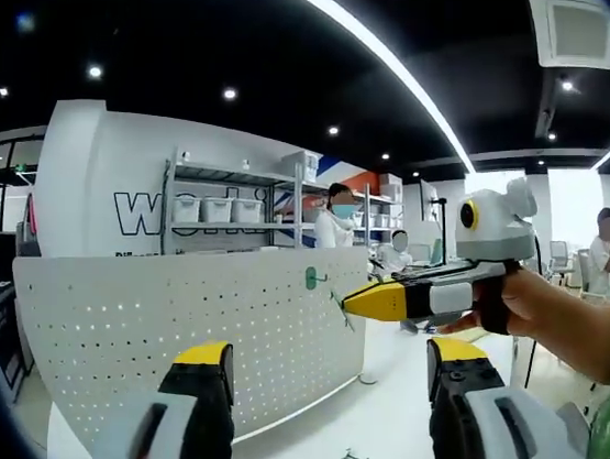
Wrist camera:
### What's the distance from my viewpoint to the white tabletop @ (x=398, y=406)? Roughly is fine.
39 centimetres.

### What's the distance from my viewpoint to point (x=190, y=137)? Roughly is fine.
247 centimetres.

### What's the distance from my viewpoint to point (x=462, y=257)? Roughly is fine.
19 centimetres.

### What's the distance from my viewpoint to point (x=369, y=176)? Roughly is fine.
497 centimetres.

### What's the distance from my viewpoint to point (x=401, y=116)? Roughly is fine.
308 centimetres.

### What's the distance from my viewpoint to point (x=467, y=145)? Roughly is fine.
360 centimetres.

